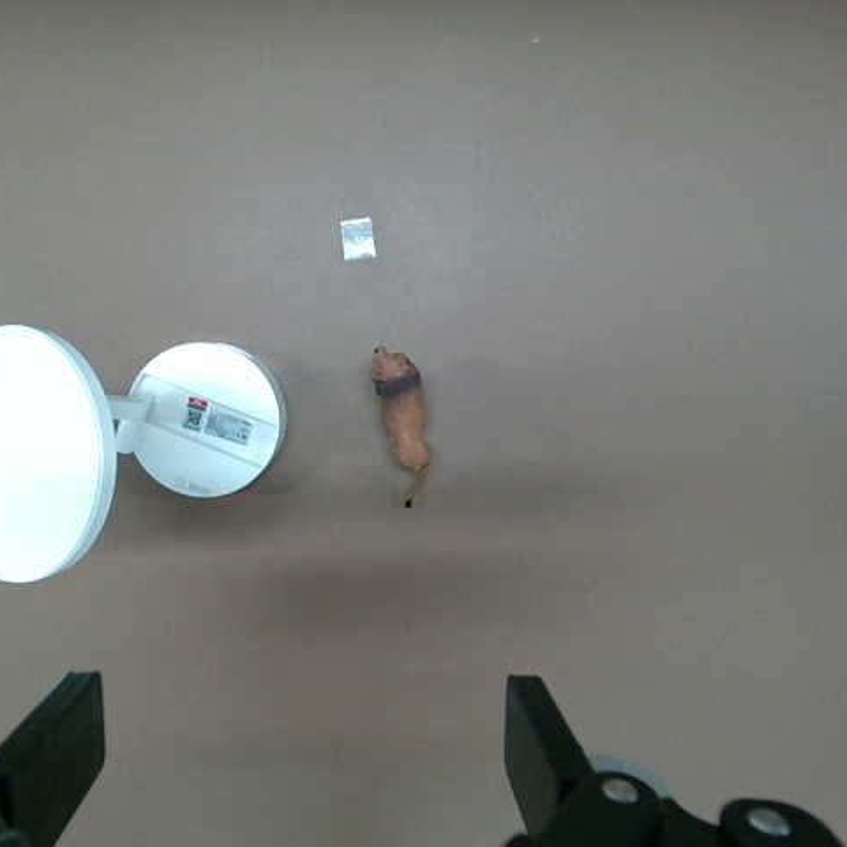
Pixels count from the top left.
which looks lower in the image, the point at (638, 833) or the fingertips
the point at (638, 833)

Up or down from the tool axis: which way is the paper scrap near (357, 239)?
up

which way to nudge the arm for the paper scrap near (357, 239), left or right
right

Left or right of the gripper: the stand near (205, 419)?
left

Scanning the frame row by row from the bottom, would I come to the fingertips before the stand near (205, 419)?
yes

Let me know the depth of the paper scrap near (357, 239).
20.6 inches

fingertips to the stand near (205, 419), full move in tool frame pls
3.9 inches to the left, 1.6 inches up, 14.2 inches forward

